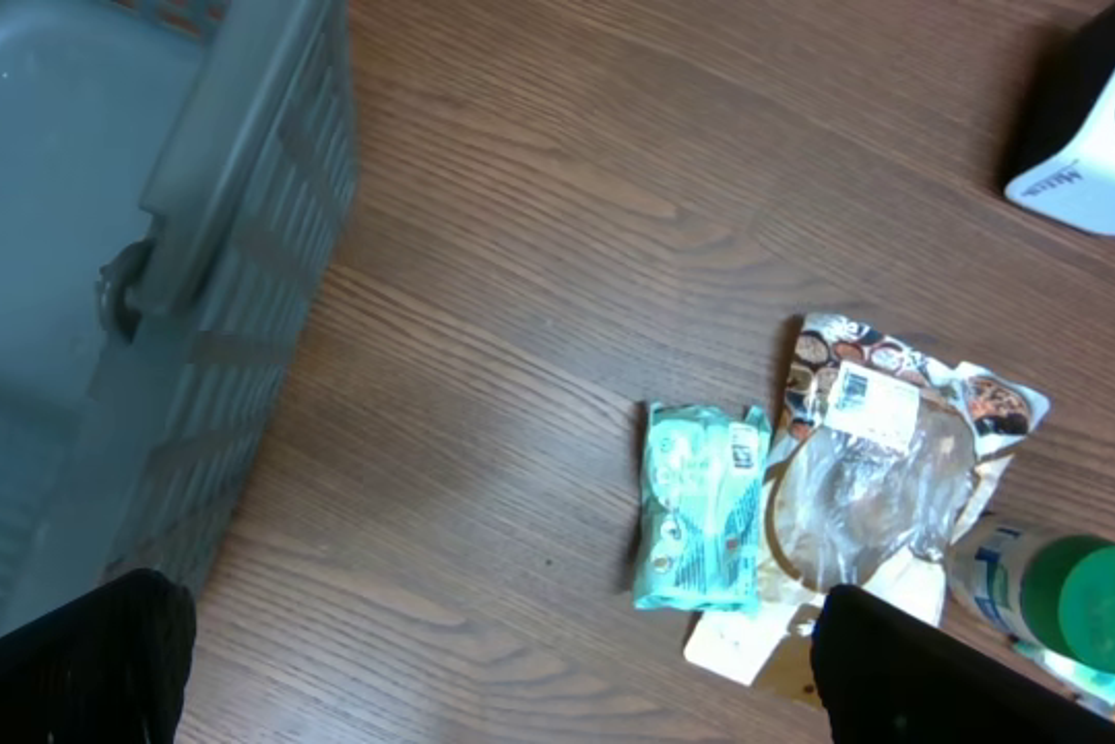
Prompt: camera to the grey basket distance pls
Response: 0.380 meters

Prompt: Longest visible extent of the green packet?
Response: 0.118 meters

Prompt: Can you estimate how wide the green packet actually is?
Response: 0.069 meters

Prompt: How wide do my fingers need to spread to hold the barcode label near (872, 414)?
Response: 0.051 meters

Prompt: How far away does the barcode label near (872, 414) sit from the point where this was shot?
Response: 0.385 meters

